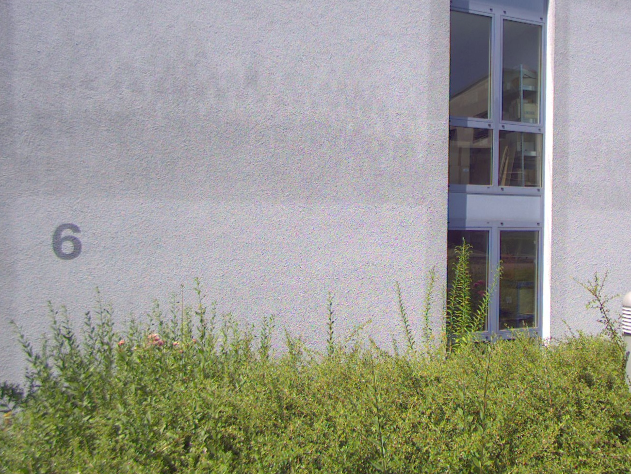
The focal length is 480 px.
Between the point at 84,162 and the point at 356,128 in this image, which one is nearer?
the point at 84,162

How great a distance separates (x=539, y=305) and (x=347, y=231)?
361 cm

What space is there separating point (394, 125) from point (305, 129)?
1294mm

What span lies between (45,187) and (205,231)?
5.78ft

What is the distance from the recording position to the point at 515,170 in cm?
770

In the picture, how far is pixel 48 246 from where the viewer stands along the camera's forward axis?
5653mm

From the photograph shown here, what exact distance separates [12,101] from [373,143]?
13.9ft

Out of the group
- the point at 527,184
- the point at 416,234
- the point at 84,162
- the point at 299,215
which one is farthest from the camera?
the point at 527,184

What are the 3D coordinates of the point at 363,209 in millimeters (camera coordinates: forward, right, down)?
(6595, 668, -370)

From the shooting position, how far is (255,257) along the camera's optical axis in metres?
6.24

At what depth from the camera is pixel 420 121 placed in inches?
265

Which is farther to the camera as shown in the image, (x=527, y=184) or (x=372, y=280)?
(x=527, y=184)

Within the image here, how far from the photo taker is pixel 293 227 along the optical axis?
250 inches

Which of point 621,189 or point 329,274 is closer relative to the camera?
point 329,274

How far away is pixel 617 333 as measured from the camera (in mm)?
7866

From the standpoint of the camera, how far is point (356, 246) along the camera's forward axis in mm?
6589

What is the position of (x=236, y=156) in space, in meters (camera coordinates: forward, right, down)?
(6.14, -0.98, -0.97)

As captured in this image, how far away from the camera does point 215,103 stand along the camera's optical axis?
19.9 feet

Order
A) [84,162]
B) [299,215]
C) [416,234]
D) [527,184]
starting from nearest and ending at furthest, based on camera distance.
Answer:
[84,162] < [299,215] < [416,234] < [527,184]

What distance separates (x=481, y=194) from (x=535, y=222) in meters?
1.15

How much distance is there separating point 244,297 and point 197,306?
0.59 meters

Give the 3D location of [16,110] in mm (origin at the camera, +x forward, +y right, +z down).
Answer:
(5510, -3233, -1329)

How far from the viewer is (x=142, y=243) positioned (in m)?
5.91
